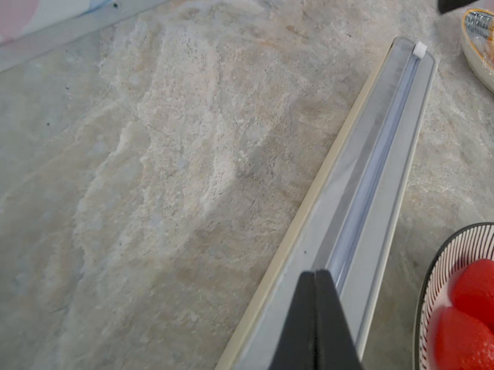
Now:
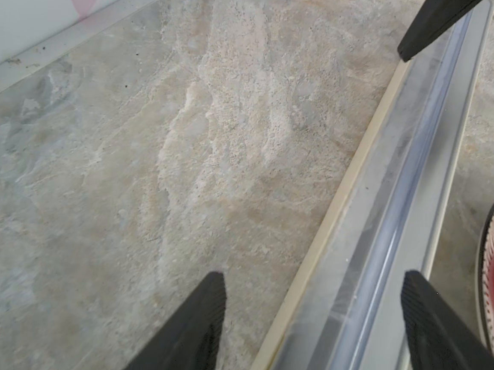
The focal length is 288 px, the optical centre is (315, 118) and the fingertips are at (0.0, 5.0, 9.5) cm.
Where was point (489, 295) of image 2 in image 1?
[426, 358]
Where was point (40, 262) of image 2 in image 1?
out of view
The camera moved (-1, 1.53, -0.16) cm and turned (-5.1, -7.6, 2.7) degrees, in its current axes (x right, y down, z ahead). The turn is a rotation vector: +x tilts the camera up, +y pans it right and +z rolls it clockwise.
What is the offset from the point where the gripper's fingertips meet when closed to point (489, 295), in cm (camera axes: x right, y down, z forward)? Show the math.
Same point in image 1: (426, 358)
Lens distortion: small, but non-square pixels can throw off triangulation
Estimated depth ≈ 17.9 cm
Right of the camera ≈ 10.8 cm
Down from the camera ≈ 10.3 cm
Offset = (right, down, depth) - fingertips = (10.8, 10.3, 17.9) - (0.0, 5.0, 9.5) = (10.8, 5.3, 8.4) cm
Is that point where the fingertips would close? no
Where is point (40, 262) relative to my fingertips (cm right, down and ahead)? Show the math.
Same point in image 1: out of view, so can't triangulate
Estimated depth ≈ 15.2 cm
Right of the camera ≈ -14.6 cm
Down from the camera ≈ 7.1 cm
Offset = (right, down, depth) - fingertips = (-14.6, 7.1, 15.2) - (0.0, 5.0, 9.5) = (-14.6, 2.1, 5.7) cm
Is that point where the fingertips would close? no
